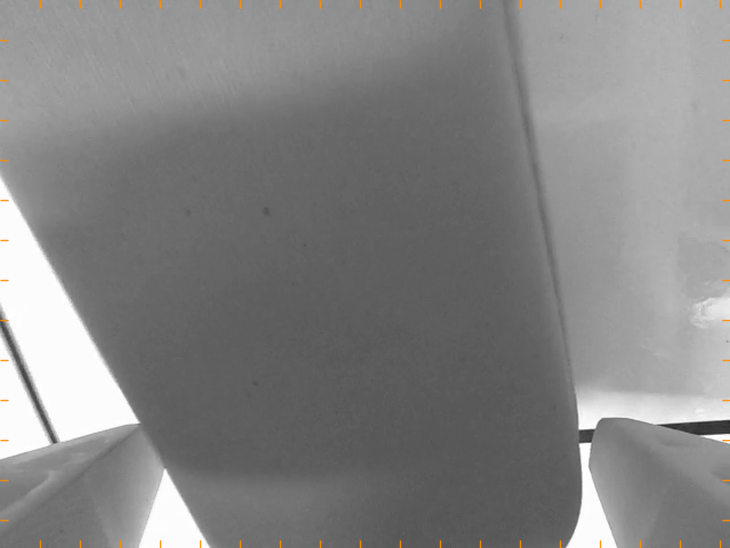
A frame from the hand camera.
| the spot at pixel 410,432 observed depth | 0.094 m |
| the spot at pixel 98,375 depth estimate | 0.118 m |
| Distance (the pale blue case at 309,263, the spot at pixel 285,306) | 0.010 m |
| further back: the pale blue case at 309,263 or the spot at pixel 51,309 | The spot at pixel 51,309 |
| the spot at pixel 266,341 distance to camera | 0.086 m |
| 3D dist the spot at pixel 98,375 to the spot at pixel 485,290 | 0.102 m |
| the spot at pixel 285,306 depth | 0.084 m |
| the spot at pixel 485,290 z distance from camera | 0.086 m |
